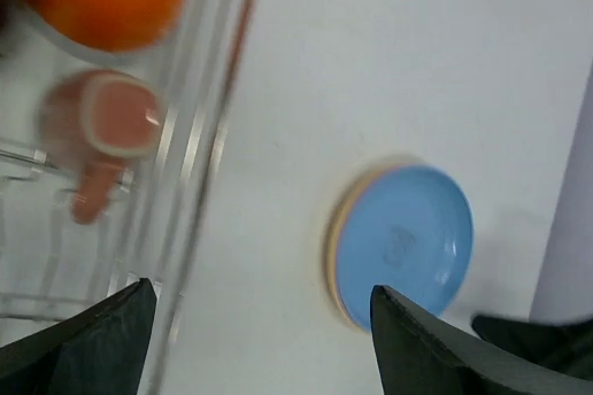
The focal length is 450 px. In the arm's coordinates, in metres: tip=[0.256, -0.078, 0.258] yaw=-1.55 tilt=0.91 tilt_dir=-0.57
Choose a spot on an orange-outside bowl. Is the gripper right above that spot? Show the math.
Orange-outside bowl: at (110, 5)
Going straight down, the gripper lands at: (87, 217)
Gap right in the image ~ 0.005 m
Gap up in the image ~ 0.139 m
Image right, in the arm's axes = (cos(yaw), sin(yaw)) = (cos(-1.55), sin(-1.55)) = (0.021, -1.000)
Image up, in the arm's axes = (-sin(yaw), cos(yaw)) = (1.000, 0.021)
Move = gap right * image right + gap up * image up = 0.005 * (0.021, -1.000) + 0.139 * (1.000, 0.021) = (0.139, -0.002) m
Goal = tip + move = (0.256, -0.078) + (0.139, -0.002) = (0.395, -0.080) m
Distance to move = sqrt(0.139**2 + (-0.002)**2) = 0.139 m
Lined up (within 0.02 m)? 0.139 >= 0.02, so no
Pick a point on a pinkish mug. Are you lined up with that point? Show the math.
Pinkish mug: at (100, 117)
Going straight down, the gripper lands at: (87, 217)
Gap right in the image ~ -0.016 m (as if seen from straight overhead; perspective puts the point's pixel right of the landing spot)
Gap up in the image ~ 0.065 m
Image right, in the arm's axes = (cos(yaw), sin(yaw)) = (cos(-1.55), sin(-1.55)) = (0.021, -1.000)
Image up, in the arm's axes = (-sin(yaw), cos(yaw)) = (1.000, 0.021)
Move = gap right * image right + gap up * image up = -0.016 * (0.021, -1.000) + 0.065 * (1.000, 0.021) = (0.065, 0.017) m
Goal = tip + move = (0.256, -0.078) + (0.065, 0.017) = (0.321, -0.061) m
Distance to move = sqrt(0.065**2 + 0.017**2) = 0.067 m
Lined up (within 0.02 m)? 0.067 >= 0.02, so no
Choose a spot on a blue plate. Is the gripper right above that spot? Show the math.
Blue plate: at (407, 234)
Going straight down, the gripper lands at: (87, 217)
Gap right in the image ~ 0.350 m
Gap up in the image ~ -0.038 m
Image right, in the arm's axes = (cos(yaw), sin(yaw)) = (cos(-1.55), sin(-1.55)) = (0.021, -1.000)
Image up, in the arm's axes = (-sin(yaw), cos(yaw)) = (1.000, 0.021)
Move = gap right * image right + gap up * image up = 0.350 * (0.021, -1.000) + (-0.038) * (1.000, 0.021) = (-0.031, -0.351) m
Goal = tip + move = (0.256, -0.078) + (-0.031, -0.351) = (0.225, -0.429) m
Distance to move = sqrt((-0.031)**2 + (-0.351)**2) = 0.352 m
Lined up (within 0.02 m)? 0.352 >= 0.02, so no
